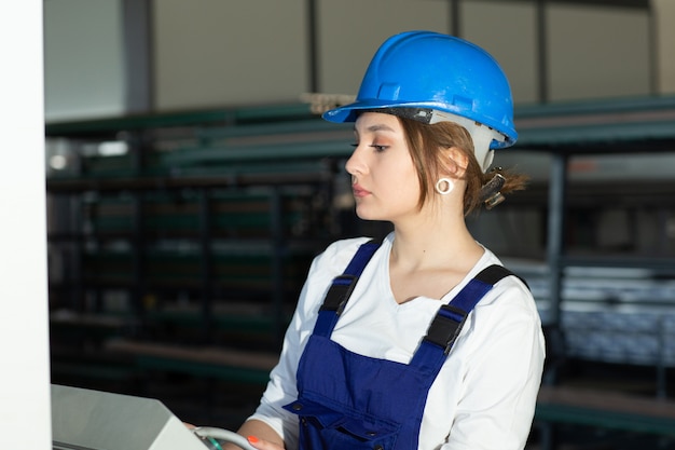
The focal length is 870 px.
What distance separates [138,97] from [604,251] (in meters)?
3.70

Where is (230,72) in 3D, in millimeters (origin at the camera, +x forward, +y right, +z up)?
(6969, -858, 1216)

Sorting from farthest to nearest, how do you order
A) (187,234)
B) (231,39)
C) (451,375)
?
1. (231,39)
2. (187,234)
3. (451,375)

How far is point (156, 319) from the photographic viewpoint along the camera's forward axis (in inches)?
209

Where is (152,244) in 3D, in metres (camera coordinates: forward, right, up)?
(5.62, -1.19, -0.13)

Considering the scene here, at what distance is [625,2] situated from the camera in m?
8.91

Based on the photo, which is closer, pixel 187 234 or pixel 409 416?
pixel 409 416

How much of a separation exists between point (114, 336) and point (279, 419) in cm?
444

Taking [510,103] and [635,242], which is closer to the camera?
[510,103]

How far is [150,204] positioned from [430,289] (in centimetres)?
453

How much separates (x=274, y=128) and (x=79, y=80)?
11.9ft

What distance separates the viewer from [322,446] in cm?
125

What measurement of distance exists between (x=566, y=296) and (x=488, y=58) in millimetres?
2775

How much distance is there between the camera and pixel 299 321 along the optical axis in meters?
1.42

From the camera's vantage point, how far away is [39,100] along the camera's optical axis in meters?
0.64

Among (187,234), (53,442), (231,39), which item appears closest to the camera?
(53,442)

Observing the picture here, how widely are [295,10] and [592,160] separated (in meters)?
2.63

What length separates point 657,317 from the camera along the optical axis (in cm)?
359

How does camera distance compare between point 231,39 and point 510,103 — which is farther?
point 231,39

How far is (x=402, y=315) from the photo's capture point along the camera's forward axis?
126cm

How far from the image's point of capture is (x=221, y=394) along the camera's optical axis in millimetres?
4988

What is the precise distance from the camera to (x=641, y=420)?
3072mm

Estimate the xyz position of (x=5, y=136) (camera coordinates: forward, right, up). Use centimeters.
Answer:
(63, -24, 6)
